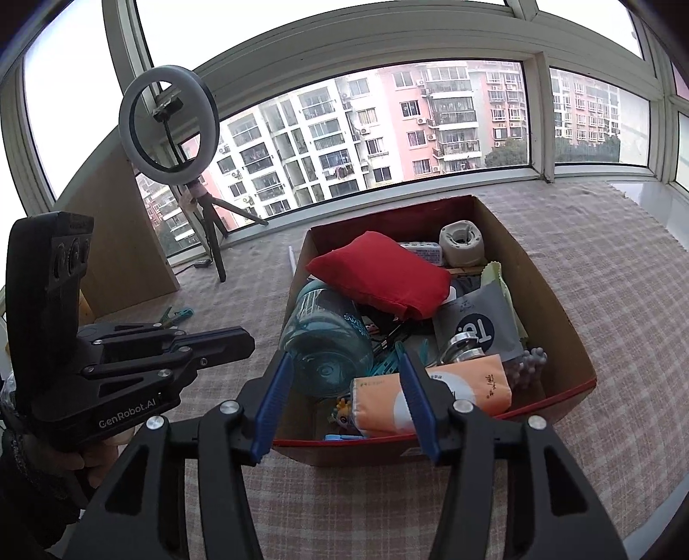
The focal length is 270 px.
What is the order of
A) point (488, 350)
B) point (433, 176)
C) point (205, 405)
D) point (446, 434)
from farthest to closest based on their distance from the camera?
1. point (433, 176)
2. point (205, 405)
3. point (488, 350)
4. point (446, 434)

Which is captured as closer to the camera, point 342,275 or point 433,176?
point 342,275

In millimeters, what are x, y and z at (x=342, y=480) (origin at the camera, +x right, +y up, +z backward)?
(-3, -180, -200)

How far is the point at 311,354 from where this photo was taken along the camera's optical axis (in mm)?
194

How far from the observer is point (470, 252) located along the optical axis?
28.8 centimetres

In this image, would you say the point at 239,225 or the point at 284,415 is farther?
the point at 239,225

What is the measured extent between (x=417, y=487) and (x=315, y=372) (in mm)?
141

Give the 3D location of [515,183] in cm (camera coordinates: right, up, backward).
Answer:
(41.1, 25.2, -51.1)

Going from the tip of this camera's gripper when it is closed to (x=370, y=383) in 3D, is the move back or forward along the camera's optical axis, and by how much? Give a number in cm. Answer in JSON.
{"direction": "forward", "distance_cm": 5.1}

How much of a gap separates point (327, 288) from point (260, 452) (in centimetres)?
19.2

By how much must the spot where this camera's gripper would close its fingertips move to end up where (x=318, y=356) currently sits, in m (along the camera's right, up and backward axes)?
(-0.021, -0.015, -0.063)

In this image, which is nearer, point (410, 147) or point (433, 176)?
point (410, 147)

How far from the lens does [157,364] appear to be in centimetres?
10.5

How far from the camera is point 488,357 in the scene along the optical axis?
0.546 ft

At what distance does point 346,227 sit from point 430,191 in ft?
0.95

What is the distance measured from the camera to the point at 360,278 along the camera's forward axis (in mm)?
227

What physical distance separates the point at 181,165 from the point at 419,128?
0.50 meters

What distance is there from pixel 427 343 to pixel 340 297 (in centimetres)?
9.0

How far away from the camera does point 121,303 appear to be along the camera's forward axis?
0.61 m

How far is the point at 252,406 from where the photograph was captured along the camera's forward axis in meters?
0.08

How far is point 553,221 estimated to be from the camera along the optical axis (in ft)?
1.23

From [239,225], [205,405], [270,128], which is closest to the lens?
[205,405]

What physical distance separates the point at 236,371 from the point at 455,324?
0.29m

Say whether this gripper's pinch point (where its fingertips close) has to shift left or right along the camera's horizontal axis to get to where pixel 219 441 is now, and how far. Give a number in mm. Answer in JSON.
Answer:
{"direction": "left", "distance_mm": 37}

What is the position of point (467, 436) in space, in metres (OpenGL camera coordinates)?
(0.035, -0.043, -0.061)

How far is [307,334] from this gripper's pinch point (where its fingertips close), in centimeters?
8.3

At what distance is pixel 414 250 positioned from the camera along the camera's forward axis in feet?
1.04
